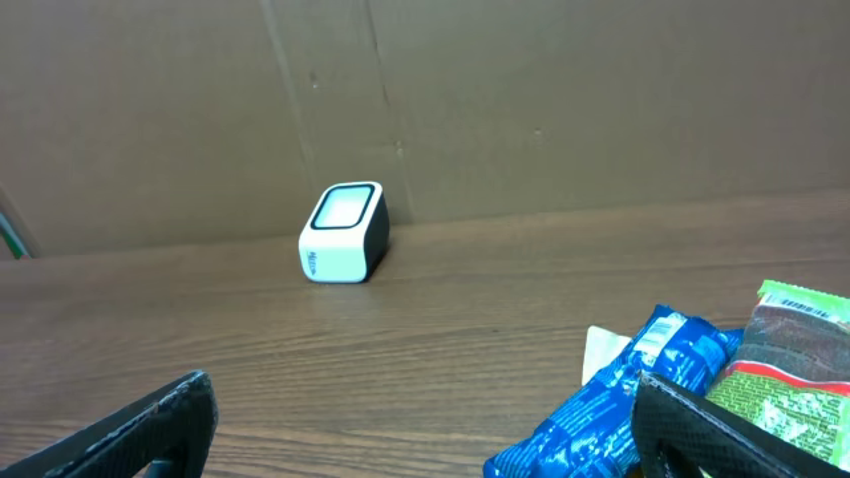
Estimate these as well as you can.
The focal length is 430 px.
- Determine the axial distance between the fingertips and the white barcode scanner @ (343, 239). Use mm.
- 394 mm
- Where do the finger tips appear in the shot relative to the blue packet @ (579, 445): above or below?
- above
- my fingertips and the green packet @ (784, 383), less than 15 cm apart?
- no
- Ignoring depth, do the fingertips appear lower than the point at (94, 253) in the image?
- yes
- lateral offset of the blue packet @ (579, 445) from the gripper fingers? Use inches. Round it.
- right: 4 in
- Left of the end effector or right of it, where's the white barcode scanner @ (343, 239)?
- left
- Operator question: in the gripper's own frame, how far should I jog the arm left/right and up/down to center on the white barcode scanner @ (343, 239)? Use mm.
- left: 96 mm; down: 145 mm
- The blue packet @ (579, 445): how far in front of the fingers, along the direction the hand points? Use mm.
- 100 mm
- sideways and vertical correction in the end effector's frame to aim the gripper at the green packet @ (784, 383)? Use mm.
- right: 184 mm; down: 87 mm
